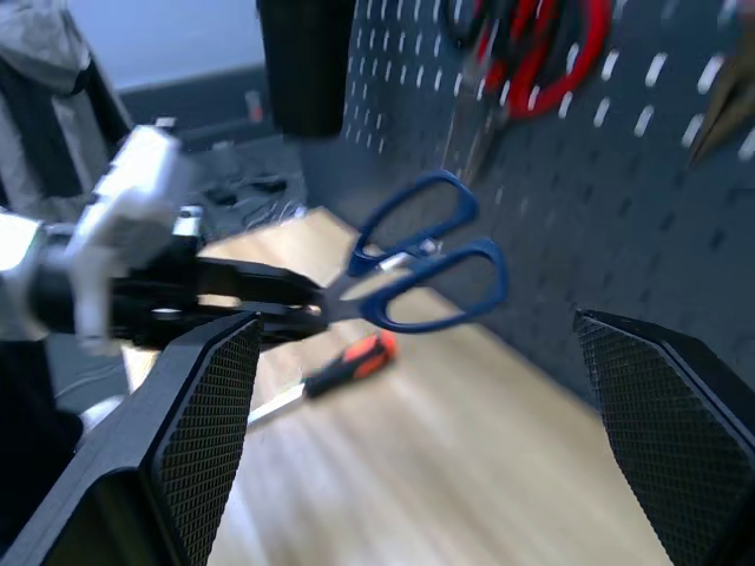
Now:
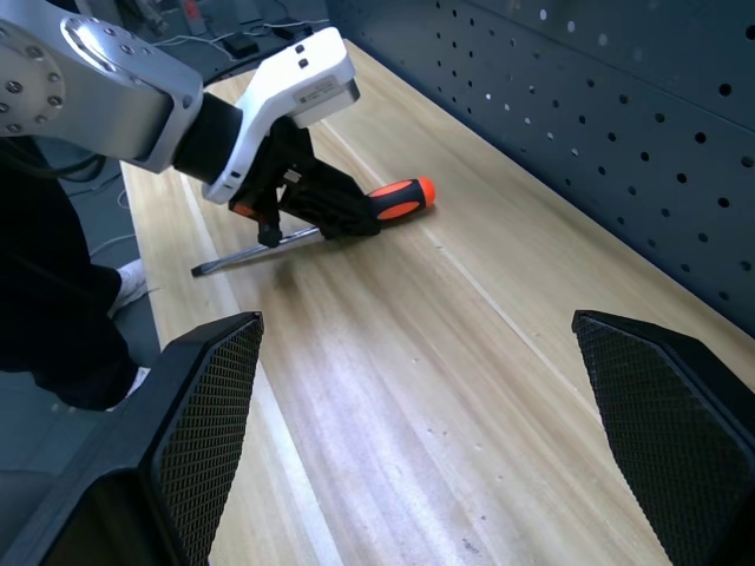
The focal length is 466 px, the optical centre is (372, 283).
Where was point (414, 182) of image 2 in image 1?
[381, 338]
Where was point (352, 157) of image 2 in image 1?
hidden
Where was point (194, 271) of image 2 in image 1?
hidden
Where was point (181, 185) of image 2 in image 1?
hidden
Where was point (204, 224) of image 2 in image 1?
hidden
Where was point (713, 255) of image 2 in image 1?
hidden
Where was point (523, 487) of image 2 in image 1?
out of view
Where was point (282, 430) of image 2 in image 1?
out of view
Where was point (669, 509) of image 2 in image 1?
on the gripper
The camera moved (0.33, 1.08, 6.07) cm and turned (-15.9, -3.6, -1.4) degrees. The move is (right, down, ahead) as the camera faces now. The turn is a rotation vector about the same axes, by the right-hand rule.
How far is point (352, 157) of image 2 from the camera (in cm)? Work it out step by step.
Match in image 1: hidden, so can't triangulate
Depth: about 41.8 cm
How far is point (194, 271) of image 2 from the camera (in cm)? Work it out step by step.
Match in image 1: hidden, so can't triangulate
Depth: about 35.0 cm
